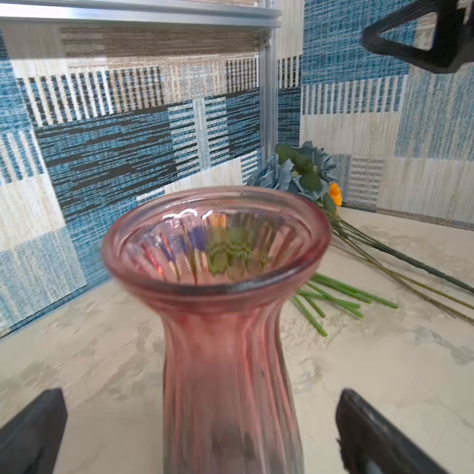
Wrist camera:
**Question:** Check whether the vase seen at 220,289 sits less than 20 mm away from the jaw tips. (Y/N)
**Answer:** N

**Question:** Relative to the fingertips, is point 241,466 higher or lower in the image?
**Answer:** lower

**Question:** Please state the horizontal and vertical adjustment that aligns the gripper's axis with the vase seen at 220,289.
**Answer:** right: 8 mm and up: 36 mm

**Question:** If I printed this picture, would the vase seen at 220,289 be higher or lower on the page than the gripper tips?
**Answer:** higher

